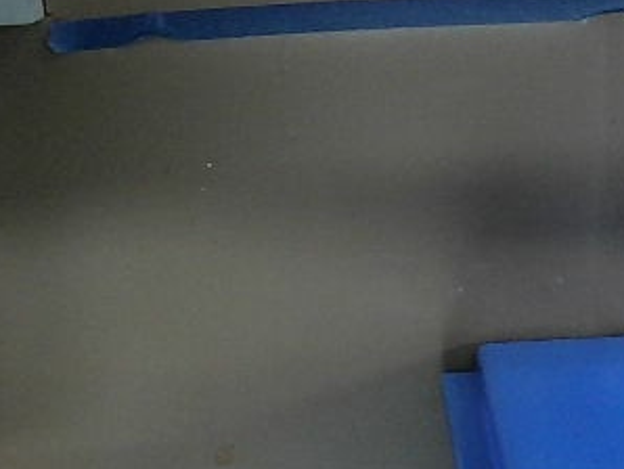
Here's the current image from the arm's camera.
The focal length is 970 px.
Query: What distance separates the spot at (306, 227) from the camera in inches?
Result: 13.6
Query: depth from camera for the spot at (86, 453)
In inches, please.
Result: 14.8
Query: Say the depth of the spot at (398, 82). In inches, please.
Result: 12.9
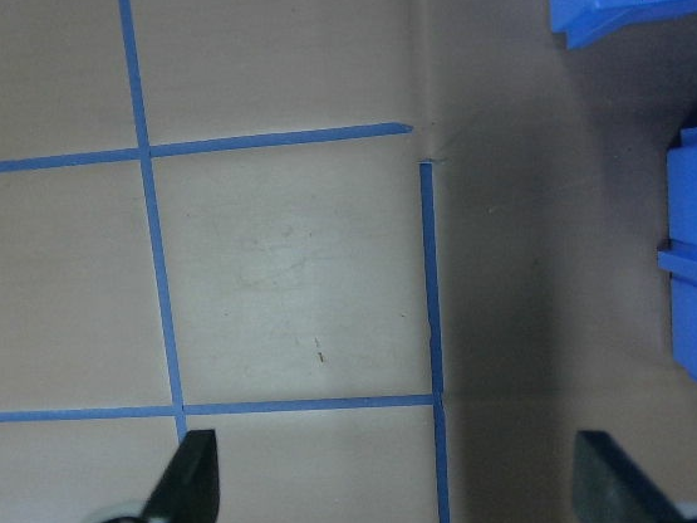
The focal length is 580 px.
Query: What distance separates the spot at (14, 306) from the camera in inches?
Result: 21.0
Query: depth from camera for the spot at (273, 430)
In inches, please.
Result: 21.1
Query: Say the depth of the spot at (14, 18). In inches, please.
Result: 19.1
